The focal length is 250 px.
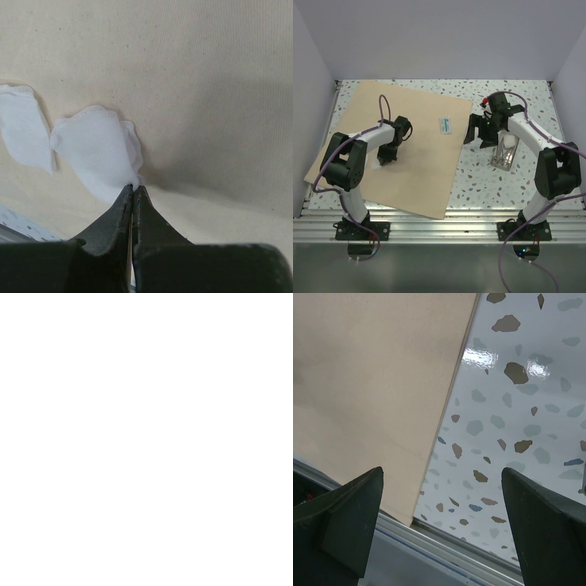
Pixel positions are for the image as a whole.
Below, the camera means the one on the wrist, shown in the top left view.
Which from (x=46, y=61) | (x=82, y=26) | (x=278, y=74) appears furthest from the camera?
(x=46, y=61)

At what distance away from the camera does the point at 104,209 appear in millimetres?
191

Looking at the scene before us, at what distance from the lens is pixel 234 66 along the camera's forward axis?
88mm

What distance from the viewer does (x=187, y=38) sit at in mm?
89

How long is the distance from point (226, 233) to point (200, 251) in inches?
4.98

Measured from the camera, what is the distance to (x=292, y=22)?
0.073m

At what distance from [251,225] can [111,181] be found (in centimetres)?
8.4

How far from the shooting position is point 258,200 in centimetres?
12.0

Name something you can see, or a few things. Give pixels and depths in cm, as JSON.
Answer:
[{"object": "wrap sheet", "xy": [230, 87], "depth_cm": 9.3}, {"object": "white gauze square", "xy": [97, 155], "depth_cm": 14.7}]

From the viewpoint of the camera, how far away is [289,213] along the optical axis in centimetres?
11.7

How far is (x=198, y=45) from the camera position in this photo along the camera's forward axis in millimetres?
89

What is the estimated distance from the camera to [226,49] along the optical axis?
3.37 inches

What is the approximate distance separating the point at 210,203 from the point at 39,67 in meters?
0.115

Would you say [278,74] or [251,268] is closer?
[251,268]

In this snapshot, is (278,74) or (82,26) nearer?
(278,74)

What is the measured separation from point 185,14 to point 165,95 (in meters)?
0.033

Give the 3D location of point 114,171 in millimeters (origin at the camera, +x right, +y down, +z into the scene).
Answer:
(-19, 15, 149)

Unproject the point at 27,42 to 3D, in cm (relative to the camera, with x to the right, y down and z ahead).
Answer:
(-5.8, -5.1, 12.2)
